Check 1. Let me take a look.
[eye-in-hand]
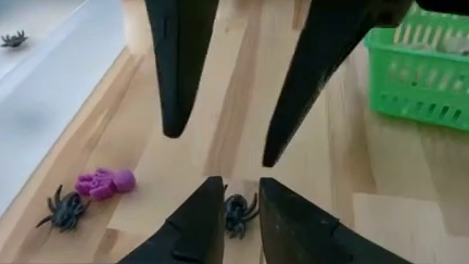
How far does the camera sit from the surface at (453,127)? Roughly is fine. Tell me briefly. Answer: Maybe 0.23 m.
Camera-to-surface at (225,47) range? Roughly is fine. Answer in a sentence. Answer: It's roughly 0.32 m from the lens.
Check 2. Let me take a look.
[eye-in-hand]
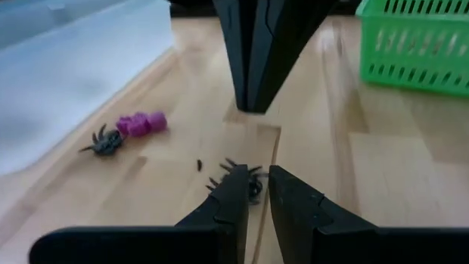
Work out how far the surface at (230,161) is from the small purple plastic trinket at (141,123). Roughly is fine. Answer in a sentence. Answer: I'd say 0.07 m.
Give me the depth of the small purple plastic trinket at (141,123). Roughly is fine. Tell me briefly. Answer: Depth: 0.17 m.
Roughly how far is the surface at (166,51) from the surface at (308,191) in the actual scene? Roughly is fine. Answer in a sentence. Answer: It comes to 0.28 m.
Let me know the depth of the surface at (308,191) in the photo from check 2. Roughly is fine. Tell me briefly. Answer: Close to 0.08 m.
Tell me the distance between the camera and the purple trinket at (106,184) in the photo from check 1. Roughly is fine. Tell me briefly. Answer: Approximately 0.20 m.
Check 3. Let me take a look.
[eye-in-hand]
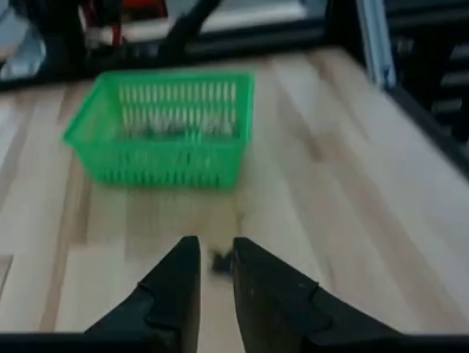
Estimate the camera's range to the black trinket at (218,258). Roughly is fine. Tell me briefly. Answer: 0.27 m from the camera.
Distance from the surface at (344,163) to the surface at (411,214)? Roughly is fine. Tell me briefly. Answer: About 0.07 m, straight-line.
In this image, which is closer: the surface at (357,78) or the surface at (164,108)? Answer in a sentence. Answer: Pretty sure it's the surface at (164,108).
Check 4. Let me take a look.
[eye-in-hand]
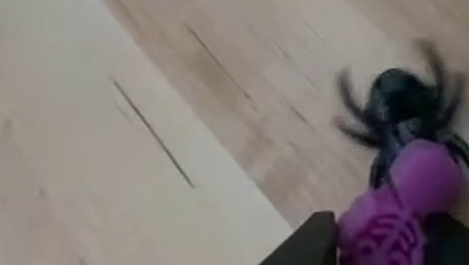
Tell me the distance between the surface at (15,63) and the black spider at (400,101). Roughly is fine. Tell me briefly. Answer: Around 0.11 m, point to point.
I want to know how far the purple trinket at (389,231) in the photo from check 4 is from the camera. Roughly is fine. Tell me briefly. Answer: Close to 0.10 m.
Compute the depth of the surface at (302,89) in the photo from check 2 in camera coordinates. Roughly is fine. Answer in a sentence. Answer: The depth is 0.21 m.
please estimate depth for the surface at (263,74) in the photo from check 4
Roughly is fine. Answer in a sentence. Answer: It's roughly 0.13 m from the lens.
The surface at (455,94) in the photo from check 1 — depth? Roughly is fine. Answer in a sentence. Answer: It's 0.21 m away.
